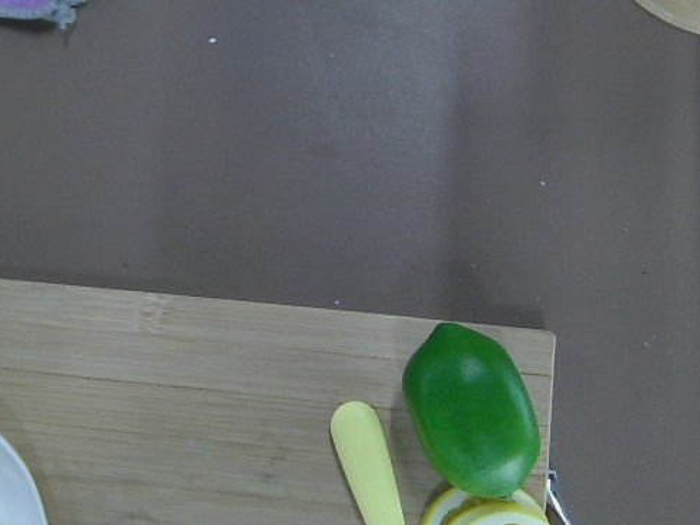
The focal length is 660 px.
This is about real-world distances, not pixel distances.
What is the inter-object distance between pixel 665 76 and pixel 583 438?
0.609 ft

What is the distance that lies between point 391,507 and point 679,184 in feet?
0.688

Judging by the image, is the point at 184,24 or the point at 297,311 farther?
the point at 184,24

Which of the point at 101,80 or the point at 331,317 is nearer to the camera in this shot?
the point at 331,317

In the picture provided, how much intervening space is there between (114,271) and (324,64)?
0.149m

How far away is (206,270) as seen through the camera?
32.4 centimetres

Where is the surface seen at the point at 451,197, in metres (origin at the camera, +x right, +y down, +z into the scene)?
(0.050, -0.032, 0.329)

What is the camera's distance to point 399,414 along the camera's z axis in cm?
29.9

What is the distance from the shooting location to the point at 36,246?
0.326 meters

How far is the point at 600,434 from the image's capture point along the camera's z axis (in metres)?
0.314

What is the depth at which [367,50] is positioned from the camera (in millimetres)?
340

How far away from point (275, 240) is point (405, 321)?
7.6 cm

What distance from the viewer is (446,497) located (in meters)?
0.287

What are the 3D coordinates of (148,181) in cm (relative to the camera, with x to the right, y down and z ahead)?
(-10.1, -4.1, 33.0)

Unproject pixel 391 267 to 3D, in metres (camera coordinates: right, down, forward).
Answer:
(0.020, 0.002, 0.324)

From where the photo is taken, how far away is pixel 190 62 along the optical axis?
1.112 feet

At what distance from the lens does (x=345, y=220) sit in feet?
1.075

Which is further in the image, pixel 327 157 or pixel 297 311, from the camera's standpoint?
pixel 327 157

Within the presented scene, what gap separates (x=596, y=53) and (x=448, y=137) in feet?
0.288

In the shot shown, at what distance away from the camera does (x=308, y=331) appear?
0.999 ft

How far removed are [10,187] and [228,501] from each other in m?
0.190
